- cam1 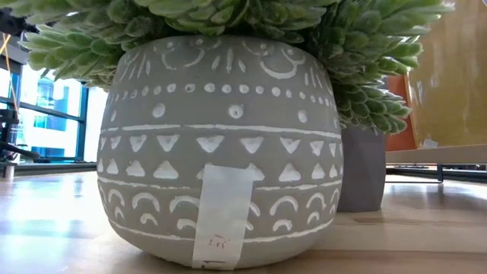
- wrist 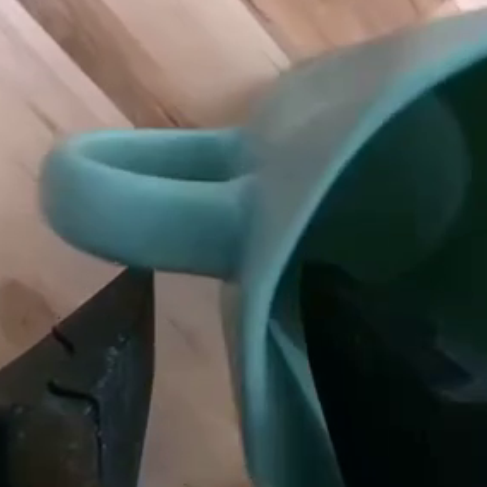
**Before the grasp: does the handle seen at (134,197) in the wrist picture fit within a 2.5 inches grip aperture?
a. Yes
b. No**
a.

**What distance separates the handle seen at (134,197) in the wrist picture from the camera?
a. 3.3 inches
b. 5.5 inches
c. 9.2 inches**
a.

